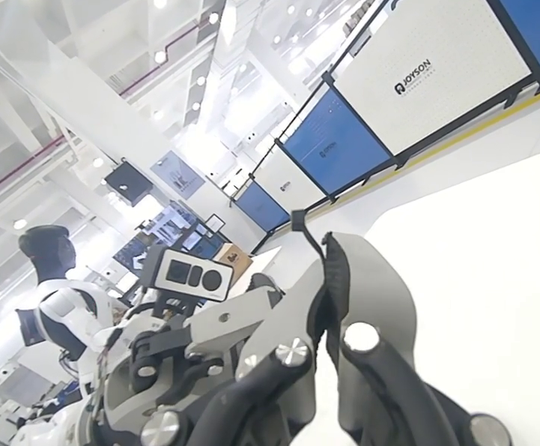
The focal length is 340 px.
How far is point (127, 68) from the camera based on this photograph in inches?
216.61

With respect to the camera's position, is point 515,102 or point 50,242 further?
point 515,102

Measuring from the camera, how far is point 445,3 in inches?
87.29

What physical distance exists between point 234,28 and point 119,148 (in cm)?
286.6

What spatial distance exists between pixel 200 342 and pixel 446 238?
0.400 meters

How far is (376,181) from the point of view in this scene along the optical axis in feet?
11.784

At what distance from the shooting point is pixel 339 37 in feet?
19.623

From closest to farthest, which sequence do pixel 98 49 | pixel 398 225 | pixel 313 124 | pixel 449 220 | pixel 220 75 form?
pixel 449 220
pixel 398 225
pixel 313 124
pixel 98 49
pixel 220 75

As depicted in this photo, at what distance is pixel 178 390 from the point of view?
0.605 feet

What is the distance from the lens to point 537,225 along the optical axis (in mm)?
315

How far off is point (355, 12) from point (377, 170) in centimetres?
381.1

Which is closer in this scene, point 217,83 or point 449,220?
point 449,220

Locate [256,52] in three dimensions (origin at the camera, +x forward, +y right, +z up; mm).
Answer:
(6229, -125, 2857)

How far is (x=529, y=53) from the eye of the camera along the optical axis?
200.2 centimetres

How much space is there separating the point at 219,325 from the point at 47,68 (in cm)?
464.4

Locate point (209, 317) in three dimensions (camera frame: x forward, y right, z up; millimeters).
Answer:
(190, -31, -53)

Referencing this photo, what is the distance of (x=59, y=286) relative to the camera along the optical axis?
1606mm

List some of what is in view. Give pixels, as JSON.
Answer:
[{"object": "zip tie", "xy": [308, 237]}]
